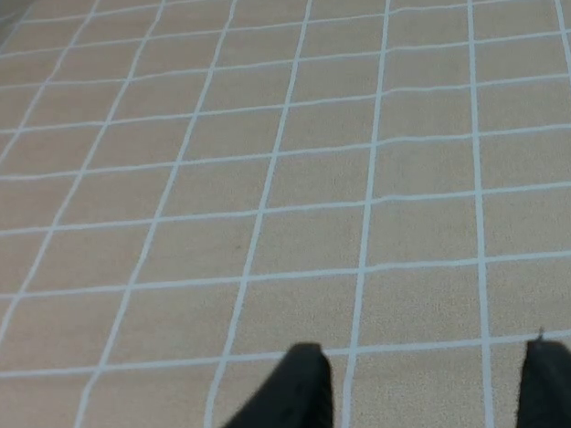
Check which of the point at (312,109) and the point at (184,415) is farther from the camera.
point at (312,109)

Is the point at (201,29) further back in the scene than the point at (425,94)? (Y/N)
Y

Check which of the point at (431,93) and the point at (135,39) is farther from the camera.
point at (135,39)

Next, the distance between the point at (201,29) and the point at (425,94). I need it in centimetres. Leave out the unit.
15.8

